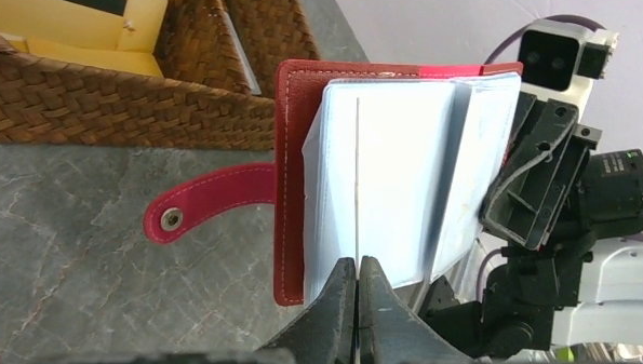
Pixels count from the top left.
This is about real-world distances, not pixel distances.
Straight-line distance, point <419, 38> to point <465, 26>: 6.8 centimeters.
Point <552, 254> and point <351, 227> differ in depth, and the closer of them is point <351, 227>.
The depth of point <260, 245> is 38.1 centimeters.
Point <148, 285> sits 29.3 centimeters from the camera.
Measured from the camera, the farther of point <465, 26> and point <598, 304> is point <465, 26>.
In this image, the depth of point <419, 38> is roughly 70.0 centimeters.
